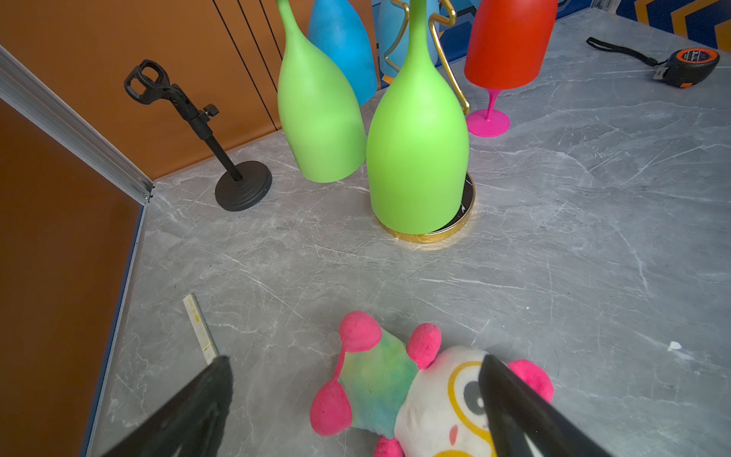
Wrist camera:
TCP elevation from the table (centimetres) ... 22.7
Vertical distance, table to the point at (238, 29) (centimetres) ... 17.9
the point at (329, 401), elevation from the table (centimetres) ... 6.8
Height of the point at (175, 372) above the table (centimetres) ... 0.0
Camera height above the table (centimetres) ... 33.1
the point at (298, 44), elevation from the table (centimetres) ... 25.2
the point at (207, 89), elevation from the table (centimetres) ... 11.0
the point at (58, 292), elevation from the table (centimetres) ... 5.7
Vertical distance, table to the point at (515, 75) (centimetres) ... 15.3
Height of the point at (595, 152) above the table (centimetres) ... 0.0
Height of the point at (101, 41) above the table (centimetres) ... 22.8
